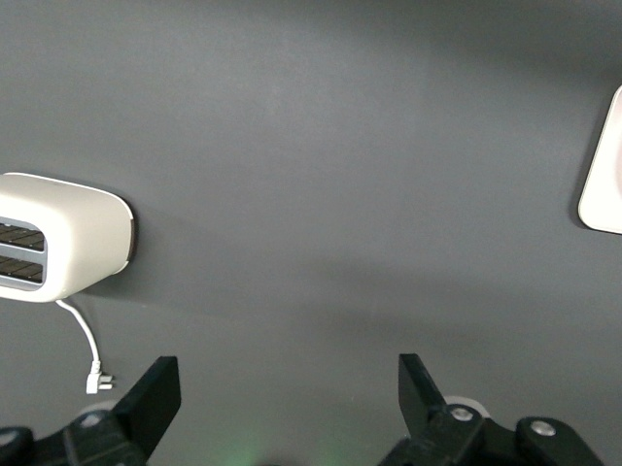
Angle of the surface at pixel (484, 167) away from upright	90 deg
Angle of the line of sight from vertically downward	12 deg
